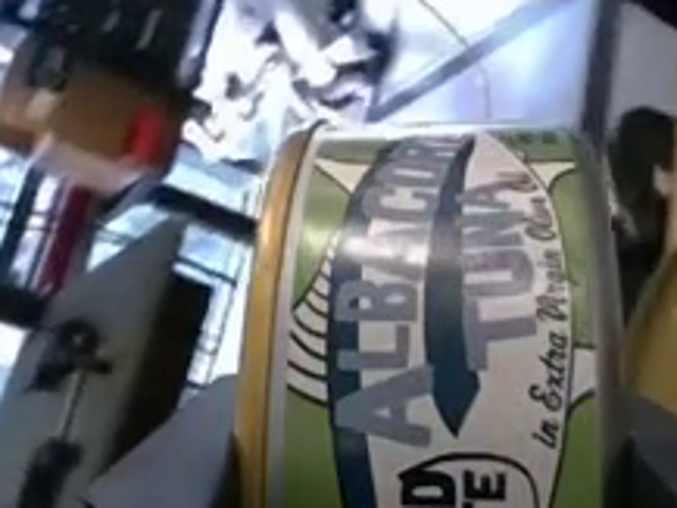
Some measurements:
### Estimate how far from the lens the point at column 235, row 70 is. In m, please.
3.01 metres

### What's the 3D distance the point at column 35, row 297 to the point at column 391, row 219? In m, please.
1.24 metres

### What is the depth separation between the point at column 391, row 219 and the point at column 35, row 297, the farther of the two? In m, please.
1.18 metres

### Please report the distance between the lens and the point at column 151, row 359. In m, please.
0.85 metres

### Which is farther from the spot the photo was taken from, the point at column 294, row 490 or the point at column 20, row 29?
the point at column 20, row 29

### how far is it the point at column 438, row 10 to the point at column 294, row 490
In m, please.
3.18 metres

